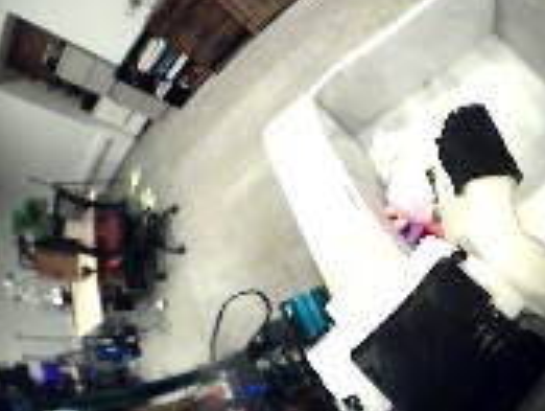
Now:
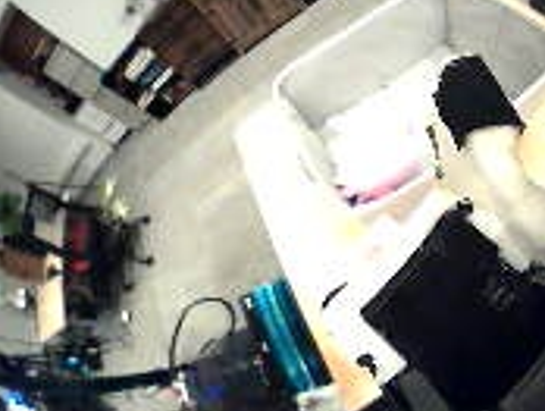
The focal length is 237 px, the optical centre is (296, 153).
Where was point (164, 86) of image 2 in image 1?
[180, 73]
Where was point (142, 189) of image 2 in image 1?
[168, 179]
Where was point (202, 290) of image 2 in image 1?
[236, 276]
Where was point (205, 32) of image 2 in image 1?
[216, 15]
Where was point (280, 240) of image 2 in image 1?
[321, 253]
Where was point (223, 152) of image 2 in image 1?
[247, 137]
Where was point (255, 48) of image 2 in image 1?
[270, 26]
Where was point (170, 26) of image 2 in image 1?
[179, 13]
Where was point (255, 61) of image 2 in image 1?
[271, 39]
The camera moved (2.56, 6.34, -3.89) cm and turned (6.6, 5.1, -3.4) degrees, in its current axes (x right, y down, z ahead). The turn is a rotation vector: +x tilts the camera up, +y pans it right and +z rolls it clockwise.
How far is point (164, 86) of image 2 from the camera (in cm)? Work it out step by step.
Same point in image 1: (180, 73)
Lens distortion: too large to triangulate
Estimated depth ≈ 225.4 cm
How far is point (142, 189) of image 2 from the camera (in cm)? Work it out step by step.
Same point in image 1: (168, 179)
Lens distortion: too large to triangulate
Estimated depth ≈ 207.5 cm
